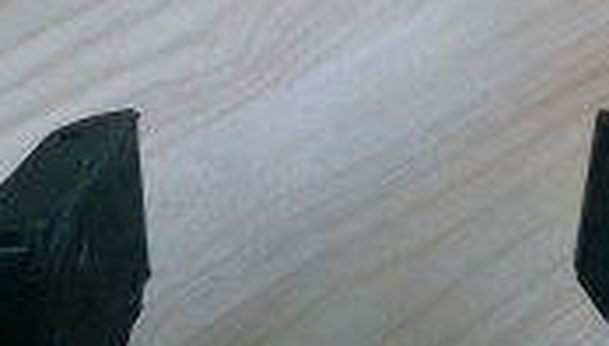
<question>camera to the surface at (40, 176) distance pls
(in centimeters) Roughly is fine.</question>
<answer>9 cm.</answer>
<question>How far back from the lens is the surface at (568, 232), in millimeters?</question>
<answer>136 mm.</answer>
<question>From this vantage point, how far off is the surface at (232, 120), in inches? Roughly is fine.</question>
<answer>6 in.</answer>
